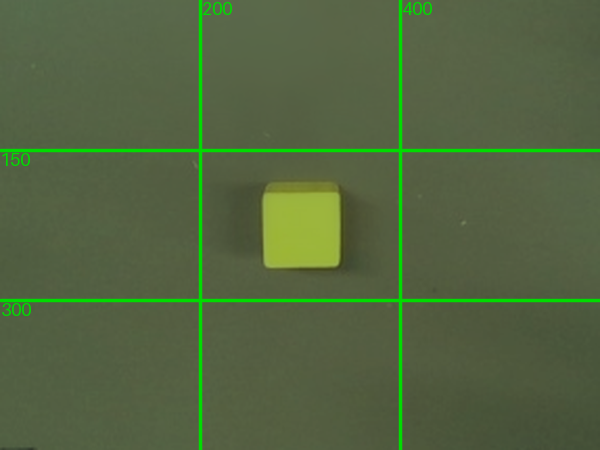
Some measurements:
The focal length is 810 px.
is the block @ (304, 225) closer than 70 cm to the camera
Yes
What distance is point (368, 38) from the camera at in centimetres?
I'd estimate 54.4 cm.
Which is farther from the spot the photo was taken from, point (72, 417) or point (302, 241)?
That's point (72, 417).
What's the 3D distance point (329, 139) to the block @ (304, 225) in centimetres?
About 7.3 cm apart.
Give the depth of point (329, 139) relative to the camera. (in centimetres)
The camera is 56.0 cm from point (329, 139).
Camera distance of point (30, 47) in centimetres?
Close to 55.6 cm.
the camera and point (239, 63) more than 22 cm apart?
Yes
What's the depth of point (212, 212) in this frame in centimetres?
About 57.4 cm from the camera.
